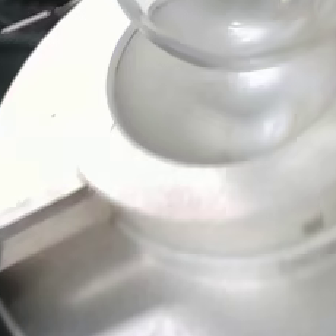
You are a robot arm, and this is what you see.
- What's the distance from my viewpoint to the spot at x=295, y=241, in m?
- 0.177m
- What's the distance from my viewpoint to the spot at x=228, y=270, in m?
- 0.183m
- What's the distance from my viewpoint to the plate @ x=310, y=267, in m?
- 0.182m
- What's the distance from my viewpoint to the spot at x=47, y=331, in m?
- 0.193m
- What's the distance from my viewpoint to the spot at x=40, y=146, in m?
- 0.193m
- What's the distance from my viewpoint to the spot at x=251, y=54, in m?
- 0.160m
